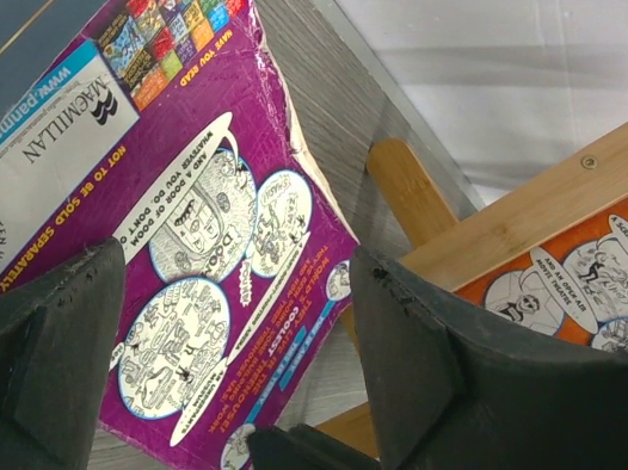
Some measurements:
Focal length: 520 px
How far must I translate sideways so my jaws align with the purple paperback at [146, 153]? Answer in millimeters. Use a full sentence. Measured left/right from the fingertips, the purple paperback at [146, 153] sits 25 millimeters to the left.
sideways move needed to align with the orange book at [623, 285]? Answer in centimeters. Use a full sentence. The sideways correction needed to align the end effector with the orange book at [623, 285] is 19.6 centimeters to the right.
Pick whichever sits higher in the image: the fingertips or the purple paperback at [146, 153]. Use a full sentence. The purple paperback at [146, 153] is higher in the image.
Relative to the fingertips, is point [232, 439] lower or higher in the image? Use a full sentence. In the image, point [232, 439] appears lower than the fingertips.
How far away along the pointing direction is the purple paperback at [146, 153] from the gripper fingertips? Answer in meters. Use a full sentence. Along the gripper's pointing direction, the purple paperback at [146, 153] lies ahead of the fingertips by 0.021 meters.
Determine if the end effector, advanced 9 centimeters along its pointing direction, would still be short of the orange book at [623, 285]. No
